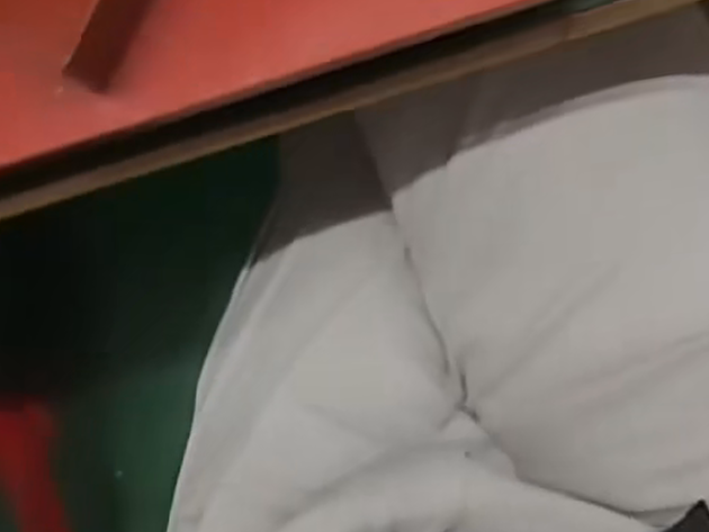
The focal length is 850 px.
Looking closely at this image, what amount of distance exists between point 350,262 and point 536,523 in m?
0.157

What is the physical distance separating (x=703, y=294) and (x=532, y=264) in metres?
0.069

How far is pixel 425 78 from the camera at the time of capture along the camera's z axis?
0.959 ft

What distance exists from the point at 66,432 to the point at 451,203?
0.800 m

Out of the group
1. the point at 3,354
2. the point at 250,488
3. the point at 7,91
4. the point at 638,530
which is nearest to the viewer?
the point at 7,91

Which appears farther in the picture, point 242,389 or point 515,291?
point 242,389

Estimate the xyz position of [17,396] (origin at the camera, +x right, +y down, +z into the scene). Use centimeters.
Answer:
(-41.4, 16.0, 99.5)

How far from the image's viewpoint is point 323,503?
1.287ft

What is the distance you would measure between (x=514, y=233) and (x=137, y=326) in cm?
79.4

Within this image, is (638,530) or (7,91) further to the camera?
(638,530)

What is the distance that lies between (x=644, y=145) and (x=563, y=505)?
0.511 ft

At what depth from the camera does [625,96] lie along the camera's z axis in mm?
380

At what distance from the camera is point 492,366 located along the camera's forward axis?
1.344ft

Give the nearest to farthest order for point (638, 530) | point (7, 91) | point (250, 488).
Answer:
point (7, 91) → point (638, 530) → point (250, 488)

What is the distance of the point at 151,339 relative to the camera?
1100mm

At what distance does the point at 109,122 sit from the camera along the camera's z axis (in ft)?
0.821

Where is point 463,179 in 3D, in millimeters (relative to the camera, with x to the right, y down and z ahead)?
(46, -37, 383)

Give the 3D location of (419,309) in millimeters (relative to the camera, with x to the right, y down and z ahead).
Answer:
(32, 23, 437)

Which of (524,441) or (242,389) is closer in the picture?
(524,441)

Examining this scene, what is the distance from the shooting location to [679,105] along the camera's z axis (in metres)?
0.380

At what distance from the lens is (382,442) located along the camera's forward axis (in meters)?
0.416

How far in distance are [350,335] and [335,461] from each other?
6.4 centimetres

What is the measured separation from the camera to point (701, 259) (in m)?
0.374
